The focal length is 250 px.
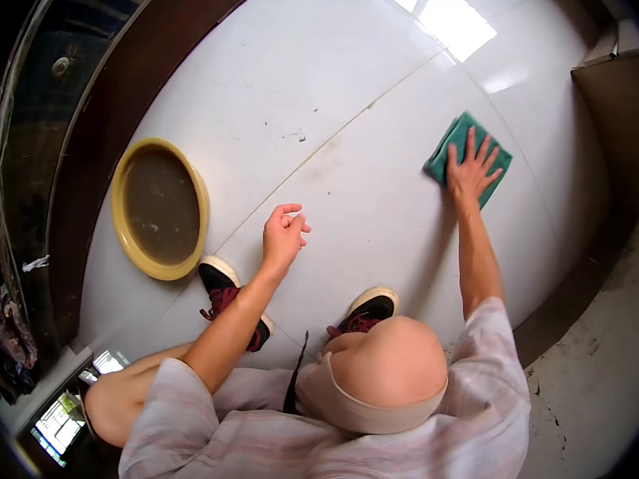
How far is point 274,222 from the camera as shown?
41.5 cm

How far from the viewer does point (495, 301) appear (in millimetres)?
310

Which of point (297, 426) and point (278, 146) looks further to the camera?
point (278, 146)

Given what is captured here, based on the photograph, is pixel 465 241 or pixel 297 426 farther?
pixel 465 241

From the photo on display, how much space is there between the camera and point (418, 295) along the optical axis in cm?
56.7

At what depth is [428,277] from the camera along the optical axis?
55.6 centimetres

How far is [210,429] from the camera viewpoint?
21.1 centimetres

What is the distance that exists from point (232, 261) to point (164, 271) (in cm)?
18.3

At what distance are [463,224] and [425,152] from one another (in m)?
0.173

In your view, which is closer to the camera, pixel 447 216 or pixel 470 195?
pixel 470 195

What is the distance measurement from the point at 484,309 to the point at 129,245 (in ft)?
2.643

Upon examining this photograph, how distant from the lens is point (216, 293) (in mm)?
567

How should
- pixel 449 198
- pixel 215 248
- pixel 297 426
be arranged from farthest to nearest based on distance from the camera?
pixel 215 248
pixel 449 198
pixel 297 426

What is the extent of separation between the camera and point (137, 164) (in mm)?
471

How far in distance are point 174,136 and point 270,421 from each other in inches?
26.05

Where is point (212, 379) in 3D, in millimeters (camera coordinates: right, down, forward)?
(-159, 209, 296)

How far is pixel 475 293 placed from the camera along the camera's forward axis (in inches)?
13.59

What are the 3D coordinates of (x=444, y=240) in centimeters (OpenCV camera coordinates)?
(29.4, 0.5, 52.6)

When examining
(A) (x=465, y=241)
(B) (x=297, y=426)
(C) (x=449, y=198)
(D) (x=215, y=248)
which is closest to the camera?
(B) (x=297, y=426)

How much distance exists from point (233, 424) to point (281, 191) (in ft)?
1.514

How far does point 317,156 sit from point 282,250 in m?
0.232

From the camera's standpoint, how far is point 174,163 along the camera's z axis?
458 millimetres

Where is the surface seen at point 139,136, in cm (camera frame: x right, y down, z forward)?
(-53.2, -29.6, 52.7)
